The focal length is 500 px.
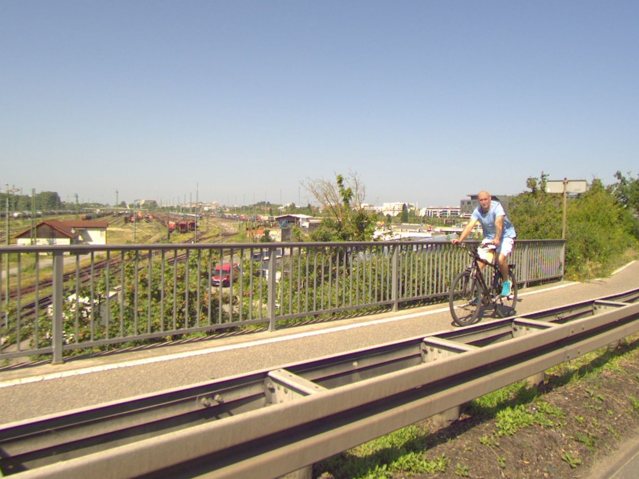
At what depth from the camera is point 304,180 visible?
1581cm

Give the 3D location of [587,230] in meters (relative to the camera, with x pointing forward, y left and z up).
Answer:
(15.66, -8.07, 0.26)

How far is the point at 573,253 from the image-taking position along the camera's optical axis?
1344 cm

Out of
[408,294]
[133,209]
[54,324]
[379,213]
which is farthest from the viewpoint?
[133,209]

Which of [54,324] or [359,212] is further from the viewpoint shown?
[54,324]

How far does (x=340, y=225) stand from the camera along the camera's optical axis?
607 inches

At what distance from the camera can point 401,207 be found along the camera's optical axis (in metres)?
16.6

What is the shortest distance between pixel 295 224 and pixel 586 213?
1163 centimetres

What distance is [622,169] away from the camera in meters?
58.2

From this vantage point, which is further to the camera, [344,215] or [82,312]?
[344,215]

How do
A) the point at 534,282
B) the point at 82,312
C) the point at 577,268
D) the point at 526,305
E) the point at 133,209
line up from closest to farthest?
the point at 82,312 < the point at 526,305 < the point at 534,282 < the point at 577,268 < the point at 133,209

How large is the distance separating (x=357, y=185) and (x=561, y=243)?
616 centimetres

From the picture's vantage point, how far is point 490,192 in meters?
7.18

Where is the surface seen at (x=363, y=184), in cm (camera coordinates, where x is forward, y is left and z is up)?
(1474, -126, 155)

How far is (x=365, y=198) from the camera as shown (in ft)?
48.5

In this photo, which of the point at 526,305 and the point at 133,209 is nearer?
the point at 526,305

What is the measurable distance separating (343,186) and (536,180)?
35.7m

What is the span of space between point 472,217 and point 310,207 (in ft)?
27.6

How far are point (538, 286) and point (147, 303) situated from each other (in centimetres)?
844

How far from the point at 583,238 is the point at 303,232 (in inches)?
317

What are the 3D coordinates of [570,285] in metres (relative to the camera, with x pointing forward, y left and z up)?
(11.58, -5.58, -0.98)

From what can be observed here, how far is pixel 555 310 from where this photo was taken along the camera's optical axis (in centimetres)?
833

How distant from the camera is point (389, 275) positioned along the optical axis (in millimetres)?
7406
